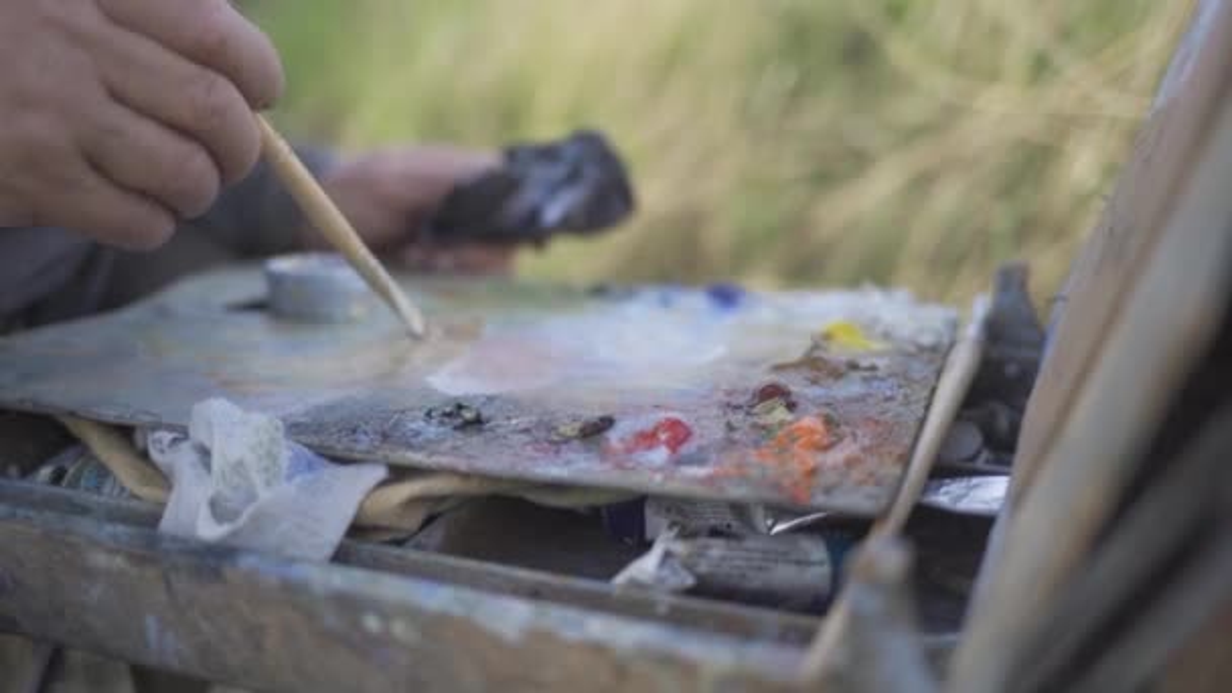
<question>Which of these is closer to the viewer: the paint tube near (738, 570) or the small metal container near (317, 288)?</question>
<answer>the paint tube</answer>
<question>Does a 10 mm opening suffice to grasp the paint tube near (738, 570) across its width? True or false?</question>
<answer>false</answer>
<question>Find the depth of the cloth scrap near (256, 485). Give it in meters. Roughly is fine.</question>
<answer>roughly 0.67 m</answer>
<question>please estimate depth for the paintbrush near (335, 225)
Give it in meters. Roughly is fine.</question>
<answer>roughly 0.83 m</answer>
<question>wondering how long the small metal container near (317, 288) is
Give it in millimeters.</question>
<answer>roughly 60 mm</answer>
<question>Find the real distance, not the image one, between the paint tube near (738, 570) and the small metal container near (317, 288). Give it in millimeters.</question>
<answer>roughly 365 mm</answer>
